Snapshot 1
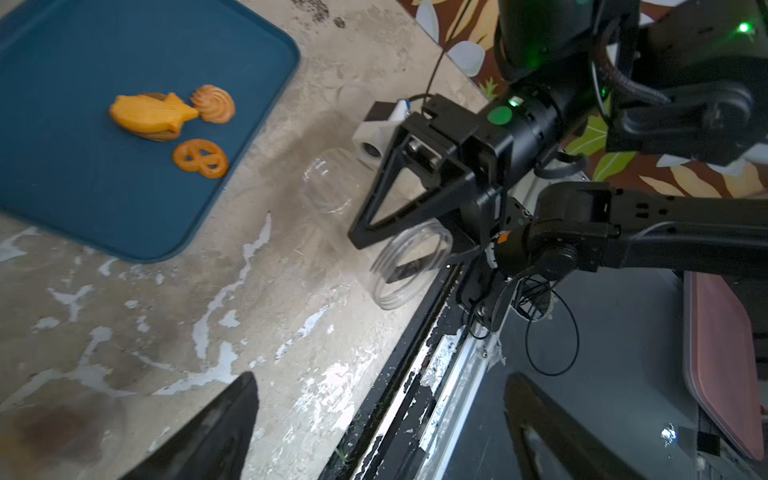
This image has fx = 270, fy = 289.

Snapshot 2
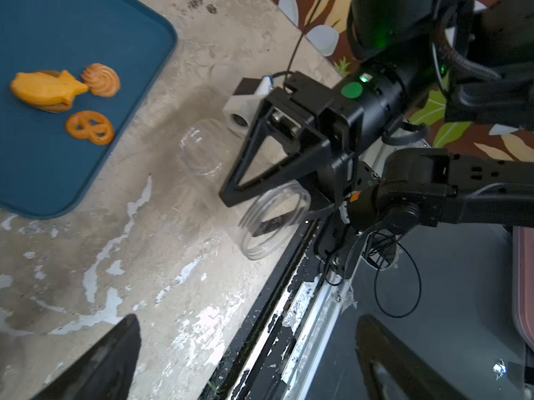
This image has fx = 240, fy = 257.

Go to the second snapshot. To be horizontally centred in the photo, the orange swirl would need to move right.
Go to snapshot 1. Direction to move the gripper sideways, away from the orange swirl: right.
